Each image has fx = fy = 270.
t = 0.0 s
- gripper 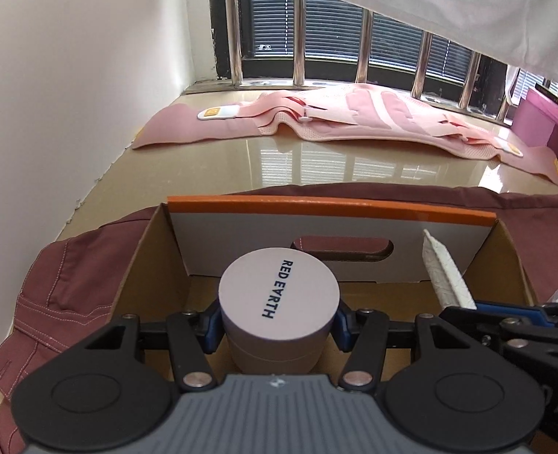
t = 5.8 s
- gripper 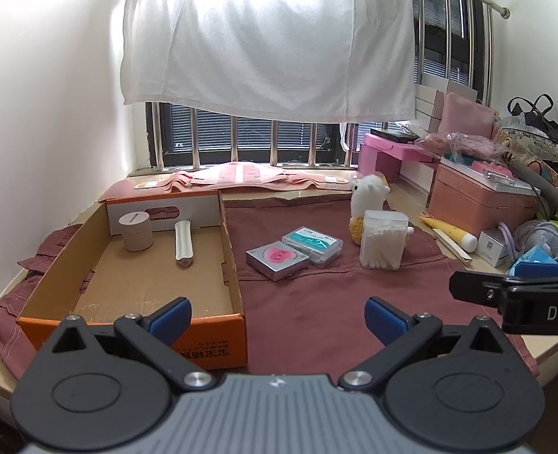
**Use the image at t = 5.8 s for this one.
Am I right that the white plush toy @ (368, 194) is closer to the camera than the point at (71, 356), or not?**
no

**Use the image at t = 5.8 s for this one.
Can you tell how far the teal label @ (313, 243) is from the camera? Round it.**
42 cm

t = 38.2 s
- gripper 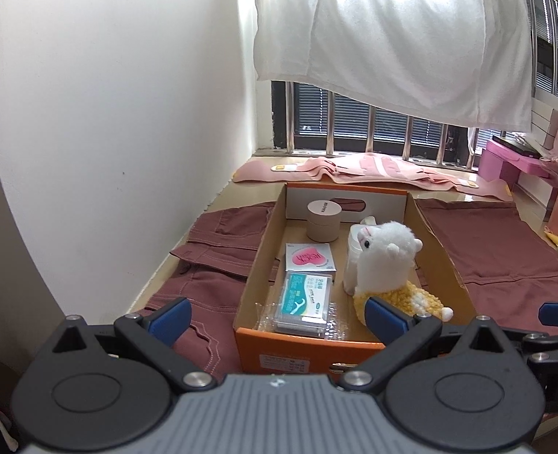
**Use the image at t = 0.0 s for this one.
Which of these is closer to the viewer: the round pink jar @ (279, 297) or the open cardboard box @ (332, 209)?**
the round pink jar

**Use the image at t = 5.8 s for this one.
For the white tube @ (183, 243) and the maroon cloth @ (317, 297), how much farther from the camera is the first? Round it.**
7 cm

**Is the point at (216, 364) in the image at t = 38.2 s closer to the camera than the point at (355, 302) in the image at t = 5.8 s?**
yes

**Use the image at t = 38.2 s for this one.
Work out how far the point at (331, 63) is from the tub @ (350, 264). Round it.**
62 cm

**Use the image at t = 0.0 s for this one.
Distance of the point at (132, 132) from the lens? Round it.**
39 cm

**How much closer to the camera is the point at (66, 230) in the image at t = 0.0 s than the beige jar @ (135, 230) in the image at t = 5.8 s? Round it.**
16 cm

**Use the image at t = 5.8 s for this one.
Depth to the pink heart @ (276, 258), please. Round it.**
39 cm

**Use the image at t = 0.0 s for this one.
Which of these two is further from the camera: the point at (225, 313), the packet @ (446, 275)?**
the packet @ (446, 275)

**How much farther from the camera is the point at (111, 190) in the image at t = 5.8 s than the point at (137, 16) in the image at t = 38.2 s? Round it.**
44 cm

